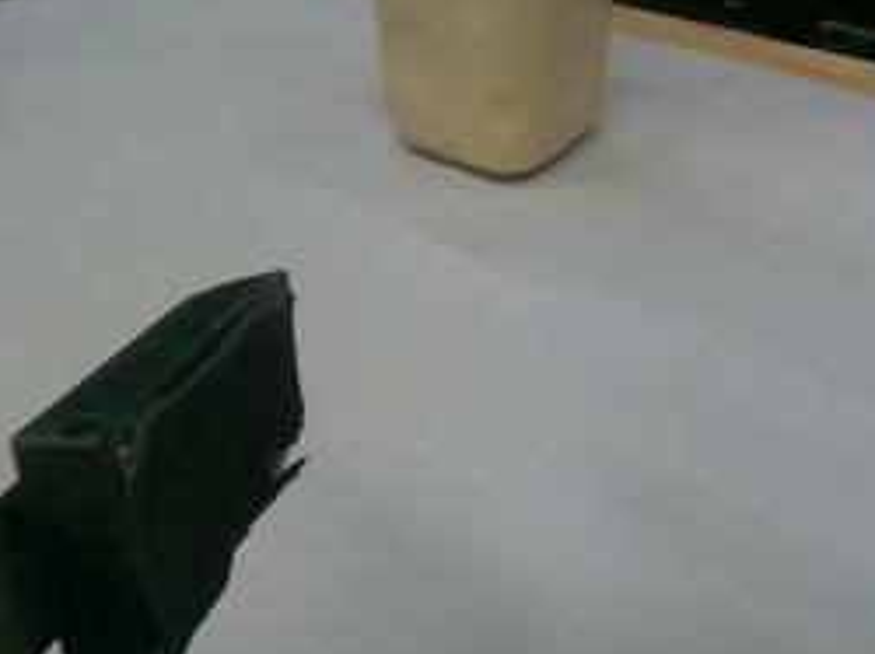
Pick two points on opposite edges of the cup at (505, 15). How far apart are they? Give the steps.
Physical size ≈ 9.8 cm
Opposite edges: (376, 15), (610, 15)
Apparent size = 610 - 376 = 234 px
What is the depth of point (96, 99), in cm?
39.8
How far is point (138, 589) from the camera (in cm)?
6.2
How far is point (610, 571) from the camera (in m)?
0.191
